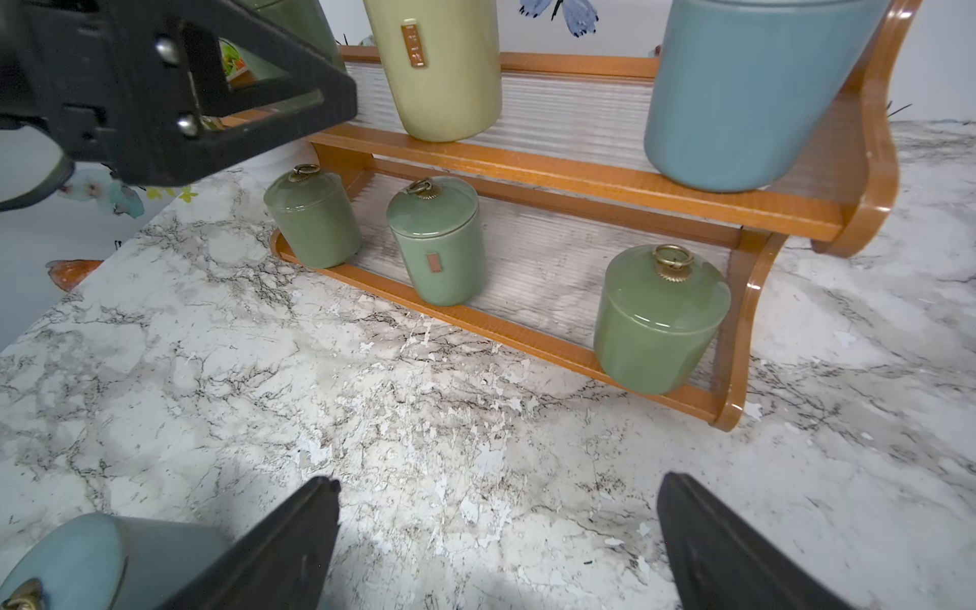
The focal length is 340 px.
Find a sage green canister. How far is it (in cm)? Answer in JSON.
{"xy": [666, 299], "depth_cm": 21.0}
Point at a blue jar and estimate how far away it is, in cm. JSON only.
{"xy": [757, 60], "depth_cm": 13.2}
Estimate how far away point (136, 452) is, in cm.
32.0
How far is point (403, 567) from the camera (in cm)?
24.2
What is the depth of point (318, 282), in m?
0.409
